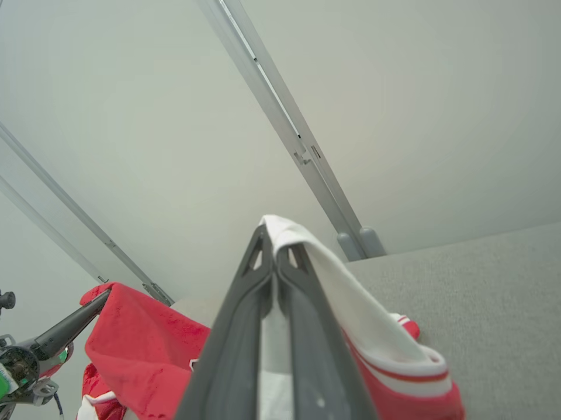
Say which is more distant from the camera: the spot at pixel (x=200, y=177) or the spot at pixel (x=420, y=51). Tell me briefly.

the spot at pixel (x=200, y=177)

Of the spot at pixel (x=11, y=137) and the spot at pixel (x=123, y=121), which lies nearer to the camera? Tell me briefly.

Pretty sure it's the spot at pixel (x=123, y=121).

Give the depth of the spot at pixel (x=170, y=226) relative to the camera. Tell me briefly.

It's 104.4 centimeters away.

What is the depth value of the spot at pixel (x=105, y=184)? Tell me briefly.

The depth is 102.9 centimeters.

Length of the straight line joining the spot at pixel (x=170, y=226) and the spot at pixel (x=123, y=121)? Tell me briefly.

Estimated: 39.5 centimeters.

